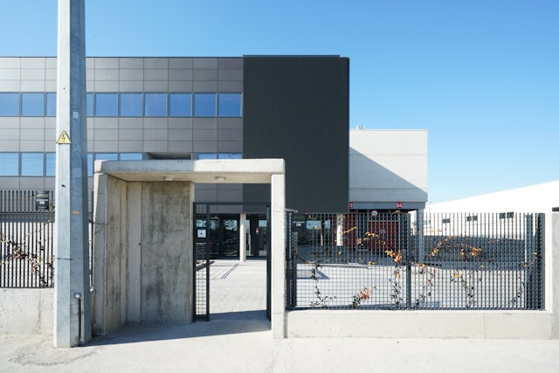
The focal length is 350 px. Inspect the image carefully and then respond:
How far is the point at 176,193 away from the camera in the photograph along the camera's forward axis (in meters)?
8.08

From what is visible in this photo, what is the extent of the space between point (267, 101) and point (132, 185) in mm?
15354

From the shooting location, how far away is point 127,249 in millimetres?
7902

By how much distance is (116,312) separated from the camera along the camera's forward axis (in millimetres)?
7492

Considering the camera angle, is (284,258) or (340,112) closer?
(284,258)

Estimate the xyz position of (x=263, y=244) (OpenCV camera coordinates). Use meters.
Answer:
(-1.13, 4.02, 24.69)

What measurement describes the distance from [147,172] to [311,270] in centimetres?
394

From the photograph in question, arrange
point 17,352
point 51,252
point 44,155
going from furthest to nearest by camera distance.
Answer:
point 44,155
point 51,252
point 17,352

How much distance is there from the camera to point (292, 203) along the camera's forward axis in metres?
22.1

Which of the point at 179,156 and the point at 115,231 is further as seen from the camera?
the point at 179,156

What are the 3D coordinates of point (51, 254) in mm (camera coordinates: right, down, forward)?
(-4670, 1393, 7234)

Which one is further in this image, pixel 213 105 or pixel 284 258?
pixel 213 105

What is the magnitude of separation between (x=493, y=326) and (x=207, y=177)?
6.44m

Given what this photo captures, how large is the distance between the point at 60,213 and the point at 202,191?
50.7ft

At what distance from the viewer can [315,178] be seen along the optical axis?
867 inches

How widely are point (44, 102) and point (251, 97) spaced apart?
1279 cm

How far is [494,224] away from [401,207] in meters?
21.4

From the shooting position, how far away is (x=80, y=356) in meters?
6.00

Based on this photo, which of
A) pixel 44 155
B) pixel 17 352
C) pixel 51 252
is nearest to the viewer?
pixel 17 352

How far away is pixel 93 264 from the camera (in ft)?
23.0

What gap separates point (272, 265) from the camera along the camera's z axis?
6.87 metres

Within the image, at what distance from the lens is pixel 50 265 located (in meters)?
7.12

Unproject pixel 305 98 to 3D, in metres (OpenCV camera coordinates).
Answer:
(1.61, -5.51, 22.11)
